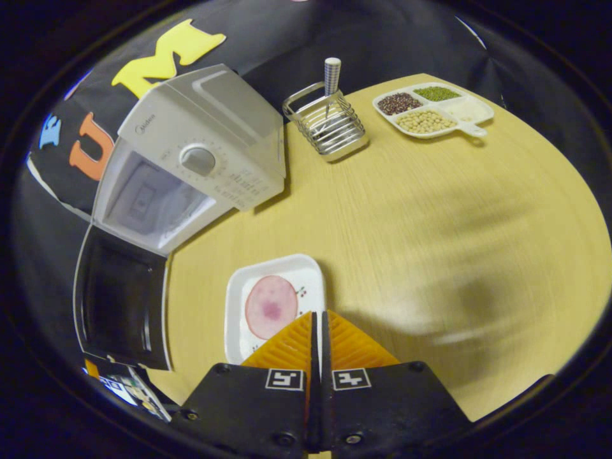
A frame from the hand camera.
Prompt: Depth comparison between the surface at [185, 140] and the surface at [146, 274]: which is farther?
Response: The surface at [146, 274].

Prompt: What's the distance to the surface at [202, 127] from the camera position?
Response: 16.5cm.

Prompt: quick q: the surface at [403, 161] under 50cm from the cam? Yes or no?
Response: Yes.

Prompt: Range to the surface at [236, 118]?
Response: 22.6cm.

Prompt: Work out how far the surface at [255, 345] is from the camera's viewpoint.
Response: 18.3cm.

